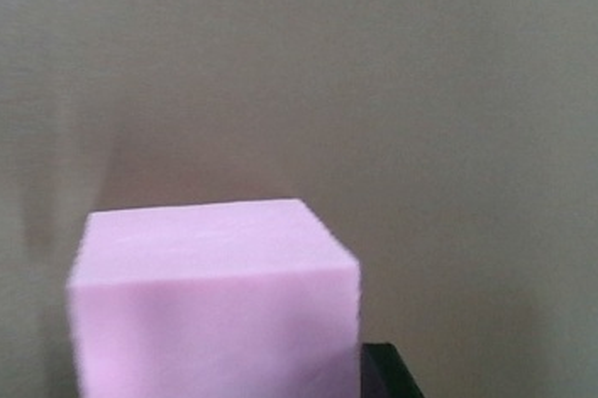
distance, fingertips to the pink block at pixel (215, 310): 1.3 in
